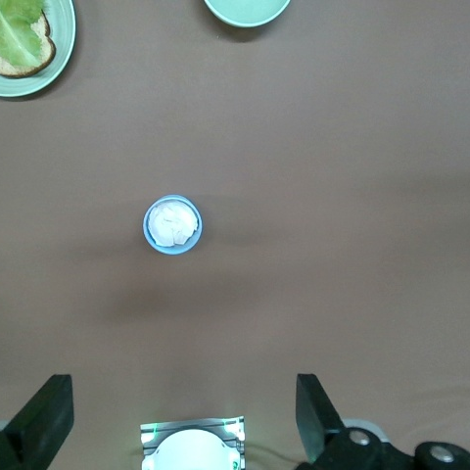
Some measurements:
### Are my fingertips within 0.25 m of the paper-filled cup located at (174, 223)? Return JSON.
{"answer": false}

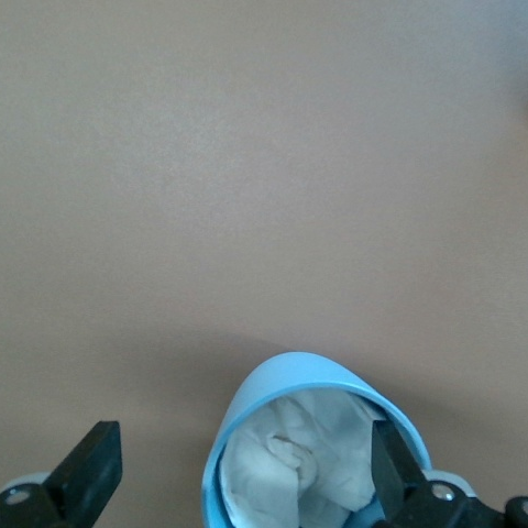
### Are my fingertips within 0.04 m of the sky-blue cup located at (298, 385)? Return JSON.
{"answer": true}

